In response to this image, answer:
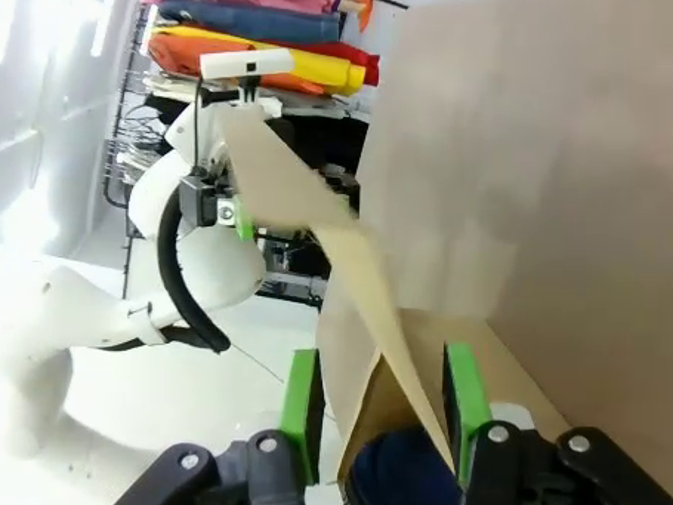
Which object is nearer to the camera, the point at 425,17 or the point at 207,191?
the point at 207,191

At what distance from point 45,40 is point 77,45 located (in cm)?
78.1

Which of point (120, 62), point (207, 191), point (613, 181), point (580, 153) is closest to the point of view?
point (613, 181)

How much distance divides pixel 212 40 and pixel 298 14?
0.970 feet

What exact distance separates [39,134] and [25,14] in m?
1.122

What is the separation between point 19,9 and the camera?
2.714 m

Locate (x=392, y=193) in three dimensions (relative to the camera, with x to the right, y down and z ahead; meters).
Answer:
(0.071, -0.075, 0.677)

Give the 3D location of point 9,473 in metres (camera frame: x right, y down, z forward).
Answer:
(-1.329, 0.898, 1.763)

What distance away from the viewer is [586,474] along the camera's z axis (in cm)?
8.9

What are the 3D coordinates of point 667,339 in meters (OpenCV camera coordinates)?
(0.171, 0.048, 0.239)

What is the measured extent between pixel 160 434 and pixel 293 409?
1.947 m

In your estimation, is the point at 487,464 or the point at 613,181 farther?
the point at 613,181

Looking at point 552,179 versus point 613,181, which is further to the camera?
point 552,179

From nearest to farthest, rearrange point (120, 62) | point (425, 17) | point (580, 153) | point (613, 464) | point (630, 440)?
point (613, 464) < point (630, 440) < point (580, 153) < point (425, 17) < point (120, 62)

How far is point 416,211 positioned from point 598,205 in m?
0.298

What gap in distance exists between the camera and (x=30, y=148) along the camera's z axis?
3.618 metres

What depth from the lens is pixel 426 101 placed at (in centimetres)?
61.6

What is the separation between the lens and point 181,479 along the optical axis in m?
0.096

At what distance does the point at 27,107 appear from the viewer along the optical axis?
11.027 feet

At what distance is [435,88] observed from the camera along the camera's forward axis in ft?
1.956

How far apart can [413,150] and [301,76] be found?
1131 mm

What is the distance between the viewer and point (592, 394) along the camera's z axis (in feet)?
0.947

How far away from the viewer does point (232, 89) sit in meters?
0.445
